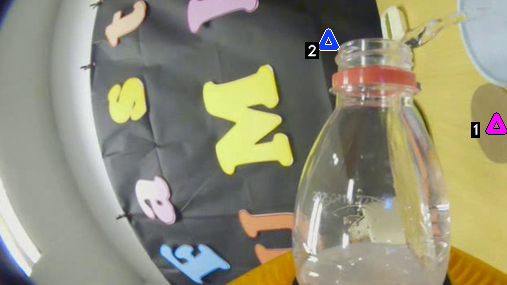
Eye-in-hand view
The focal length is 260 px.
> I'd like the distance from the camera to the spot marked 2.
~750mm.
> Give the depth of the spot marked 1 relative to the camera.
~176mm.
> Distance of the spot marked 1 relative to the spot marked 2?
~677mm.
